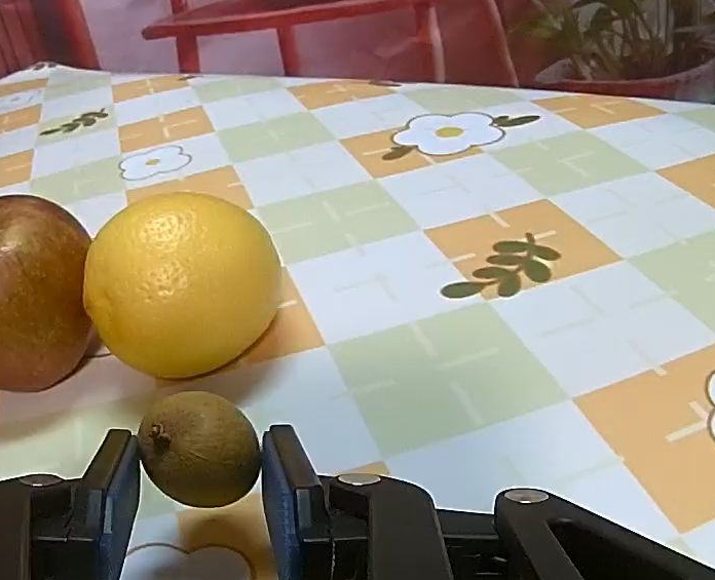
The camera is separated from the surface at (301,323) by 25.4 cm.
The camera is separated from the surface at (268,145) by 39.5 cm.
In the comparison between the surface at (442,320) and the surface at (283,562), the closer to the camera is the surface at (283,562).
From where the picture was taken, the surface at (208,46) is about 88.8 cm away.
Measured from the camera, the surface at (242,358) sits behind the surface at (704,464) by 6.5 cm.
